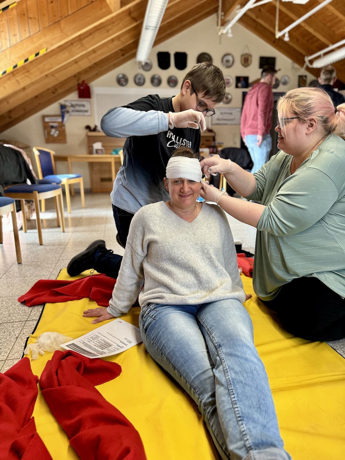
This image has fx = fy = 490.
<question>In the real world, how wide is the boy wearing glasses at 151,153?</question>
<answer>About 0.35 m</answer>
<question>distance camera the folded red blanket at 70,290</question>
<answer>About 2.64 m</answer>
<question>Jaw opening for the white latex glove at 46,343?</question>
<answer>About 0.08 m</answer>
<question>The boy wearing glasses at 151,153 or the blue chair cushion at 32,188: which one is nearer the camera?</question>
<answer>The boy wearing glasses</answer>
<question>Report the longest visible dimension of the blue chair cushion at 32,188.</question>
<answer>About 0.42 m</answer>
